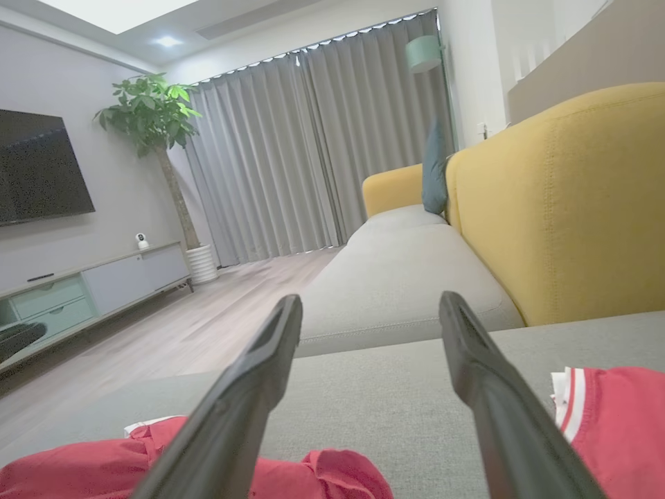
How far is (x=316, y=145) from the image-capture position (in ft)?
12.895

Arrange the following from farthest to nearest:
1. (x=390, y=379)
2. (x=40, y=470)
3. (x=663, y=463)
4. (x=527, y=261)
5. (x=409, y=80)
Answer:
(x=409, y=80) → (x=527, y=261) → (x=390, y=379) → (x=40, y=470) → (x=663, y=463)

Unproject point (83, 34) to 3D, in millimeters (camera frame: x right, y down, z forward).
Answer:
(-2081, -1794, 3100)

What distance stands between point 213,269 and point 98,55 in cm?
214.1

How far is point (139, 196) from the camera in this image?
11.244 ft

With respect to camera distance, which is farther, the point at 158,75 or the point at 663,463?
the point at 158,75

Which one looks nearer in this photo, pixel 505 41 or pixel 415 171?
pixel 505 41

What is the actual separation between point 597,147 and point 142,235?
3.580 meters

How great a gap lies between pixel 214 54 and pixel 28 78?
5.853ft

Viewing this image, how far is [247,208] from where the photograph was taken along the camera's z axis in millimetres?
4252

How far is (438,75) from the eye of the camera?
353.9cm

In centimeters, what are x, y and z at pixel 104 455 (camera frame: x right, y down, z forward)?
(-18.8, 17.0, 28.0)

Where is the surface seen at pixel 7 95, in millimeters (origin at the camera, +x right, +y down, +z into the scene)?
(-2182, -1037, 2477)

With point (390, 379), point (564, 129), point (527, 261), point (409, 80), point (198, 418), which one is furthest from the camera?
point (409, 80)

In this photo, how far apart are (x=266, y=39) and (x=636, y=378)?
14.129 ft

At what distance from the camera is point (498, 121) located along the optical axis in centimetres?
185.1

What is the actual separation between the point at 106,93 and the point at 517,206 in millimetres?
3799

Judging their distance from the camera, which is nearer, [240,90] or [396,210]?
[396,210]

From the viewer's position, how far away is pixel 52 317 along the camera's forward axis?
6.905 feet

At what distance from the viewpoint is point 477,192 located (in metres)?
1.024

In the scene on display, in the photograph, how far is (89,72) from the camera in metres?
3.173

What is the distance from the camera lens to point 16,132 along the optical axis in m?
2.427

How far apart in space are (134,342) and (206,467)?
8.219 feet
